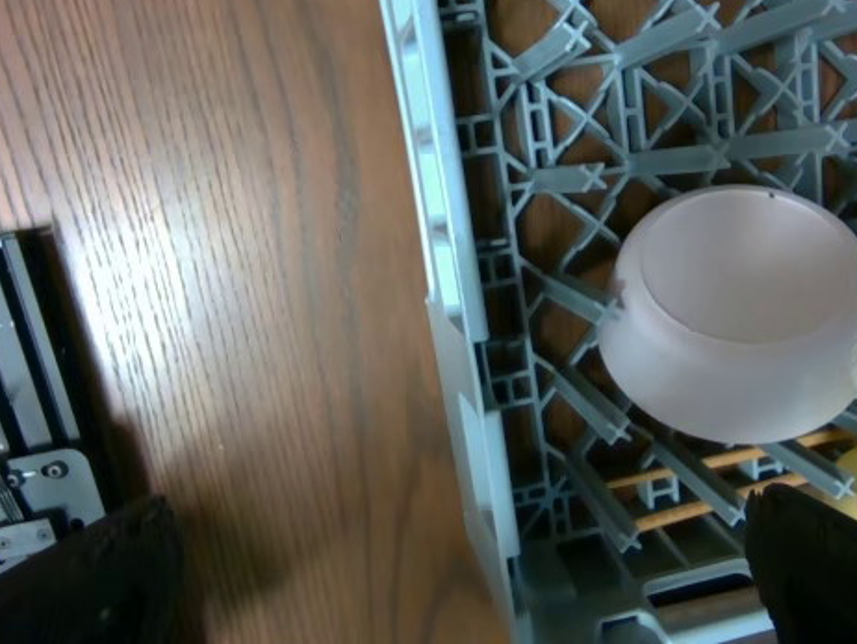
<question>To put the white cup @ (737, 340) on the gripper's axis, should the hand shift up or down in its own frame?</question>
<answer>Move the gripper down.</answer>
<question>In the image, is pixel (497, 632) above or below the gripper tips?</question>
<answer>Pixel (497, 632) appears below the gripper tips in the image.</answer>
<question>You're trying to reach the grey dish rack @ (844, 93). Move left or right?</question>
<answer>I'm going with right.</answer>
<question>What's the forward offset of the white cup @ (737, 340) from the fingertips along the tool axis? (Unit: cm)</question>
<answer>That'd be 12.8 cm.</answer>
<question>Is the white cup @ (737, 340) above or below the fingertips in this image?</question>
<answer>The white cup @ (737, 340) appears above the fingertips in the image.</answer>
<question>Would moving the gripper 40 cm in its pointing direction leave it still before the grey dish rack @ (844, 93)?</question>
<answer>no</answer>
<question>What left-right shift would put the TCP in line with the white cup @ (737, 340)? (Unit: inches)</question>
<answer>About 4.2 in right, I think.</answer>
